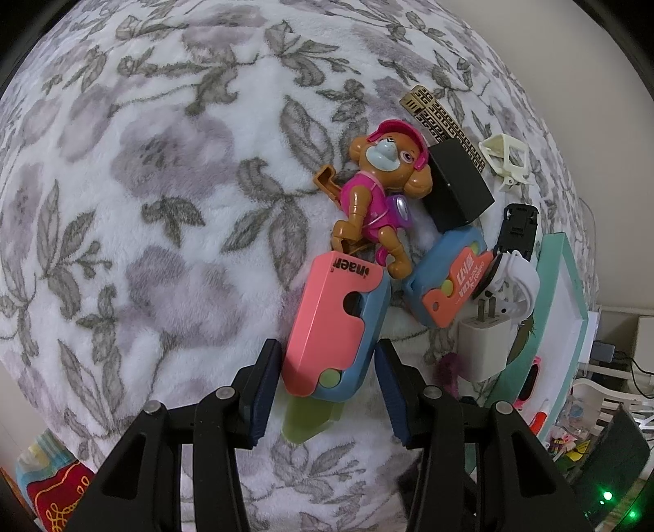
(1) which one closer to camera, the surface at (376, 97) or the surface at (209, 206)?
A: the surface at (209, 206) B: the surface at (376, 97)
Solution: A
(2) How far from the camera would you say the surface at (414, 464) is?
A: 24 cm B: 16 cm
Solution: B
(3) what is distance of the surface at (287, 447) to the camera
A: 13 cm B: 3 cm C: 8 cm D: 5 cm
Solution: A
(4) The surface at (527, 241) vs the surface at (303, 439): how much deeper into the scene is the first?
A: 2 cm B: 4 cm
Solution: B
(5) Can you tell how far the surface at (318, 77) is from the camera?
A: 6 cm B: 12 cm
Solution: B
